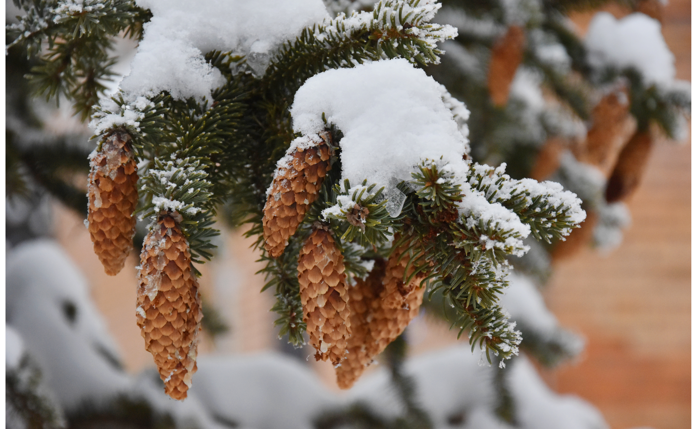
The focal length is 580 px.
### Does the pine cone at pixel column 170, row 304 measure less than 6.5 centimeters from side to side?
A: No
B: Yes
B

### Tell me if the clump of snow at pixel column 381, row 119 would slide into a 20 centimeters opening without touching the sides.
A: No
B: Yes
B

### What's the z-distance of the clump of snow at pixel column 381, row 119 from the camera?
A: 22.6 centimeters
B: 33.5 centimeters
B

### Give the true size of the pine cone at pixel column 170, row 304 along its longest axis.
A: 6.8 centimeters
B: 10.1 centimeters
B

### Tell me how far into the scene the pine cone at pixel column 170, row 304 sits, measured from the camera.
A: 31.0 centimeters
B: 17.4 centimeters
A

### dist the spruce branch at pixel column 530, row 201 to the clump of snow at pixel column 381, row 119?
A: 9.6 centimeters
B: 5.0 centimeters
A

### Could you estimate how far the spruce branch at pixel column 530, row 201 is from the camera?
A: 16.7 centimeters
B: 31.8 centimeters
B

